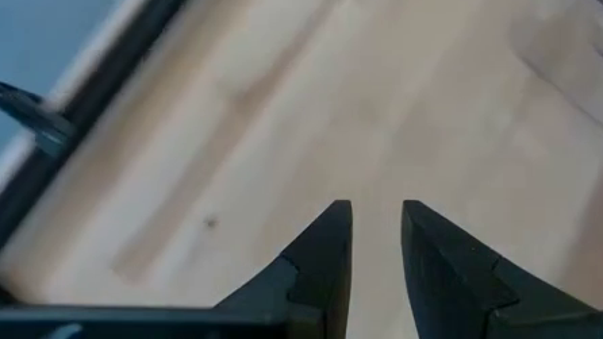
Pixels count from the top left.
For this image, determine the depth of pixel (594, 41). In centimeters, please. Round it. 30 cm
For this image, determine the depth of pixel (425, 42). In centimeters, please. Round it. 31 cm
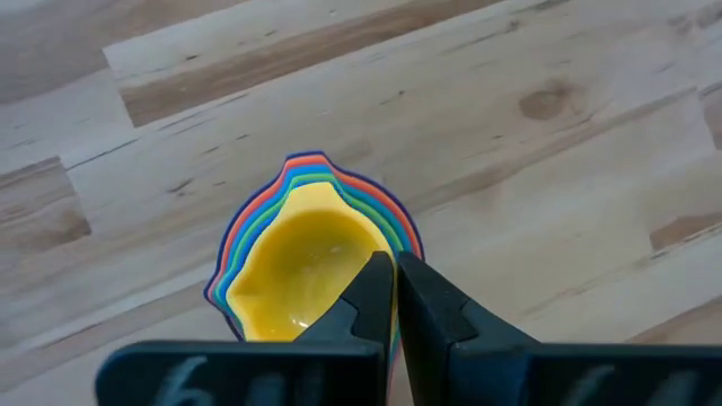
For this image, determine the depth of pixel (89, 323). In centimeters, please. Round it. 19 cm
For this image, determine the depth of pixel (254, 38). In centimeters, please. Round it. 20 cm
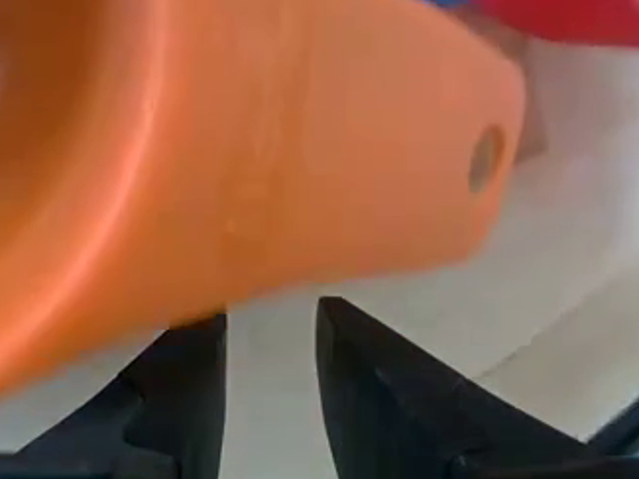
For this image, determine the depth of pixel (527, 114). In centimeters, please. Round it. 16 cm
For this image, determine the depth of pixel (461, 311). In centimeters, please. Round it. 17 cm
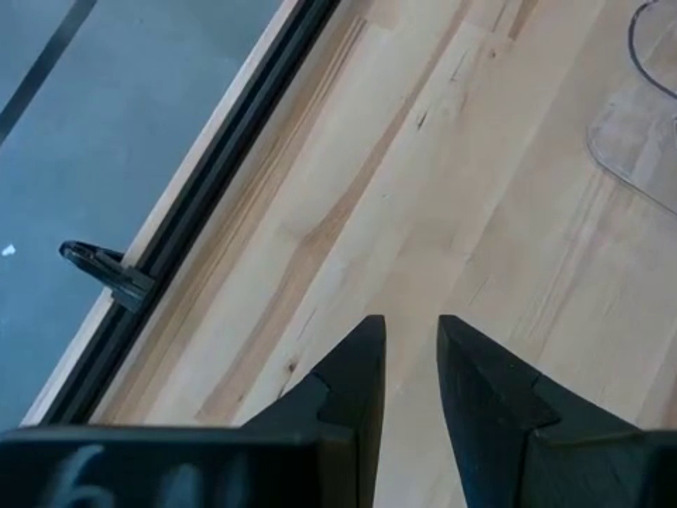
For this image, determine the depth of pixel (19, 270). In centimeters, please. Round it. 142 cm
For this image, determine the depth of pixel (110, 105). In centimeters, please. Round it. 147 cm
